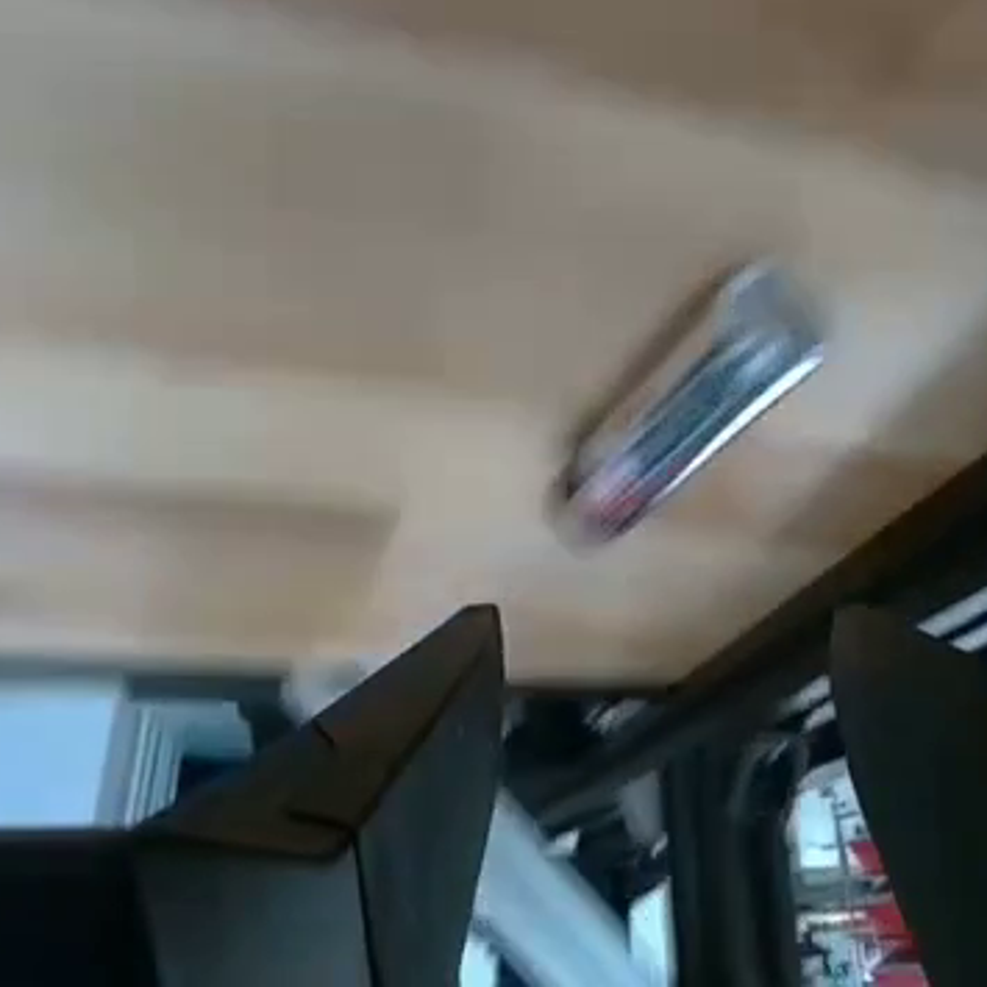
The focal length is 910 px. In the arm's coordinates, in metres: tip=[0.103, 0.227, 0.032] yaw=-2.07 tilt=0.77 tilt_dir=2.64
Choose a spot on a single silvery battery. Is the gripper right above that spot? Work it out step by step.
Single silvery battery: at (690, 398)
Spot straight below the gripper: (673, 394)
Error right in the picture ≈ 0.001 m
Error up in the picture ≈ 0.000 m
Picture right, in the arm's axes = (cos(yaw), sin(yaw)) = (cos(-2.07), sin(-2.07)) = (-0.479, -0.878)
Picture up, in the arm's axes = (-sin(yaw), cos(yaw)) = (0.878, -0.479)
Move = error right × picture right + error up × picture up = 0.001 × (-0.479, -0.878) + 0.000 × (0.878, -0.479) = (0.000, -0.001) m
Goal = tip + move = (0.103, 0.227) + (0.000, -0.001) = (0.103, 0.226) m
Length of the move = √(0.000² + (-0.001)²) = 0.001 m
Lined up (within 0.02 m)? 0.001 < 0.02, so yes
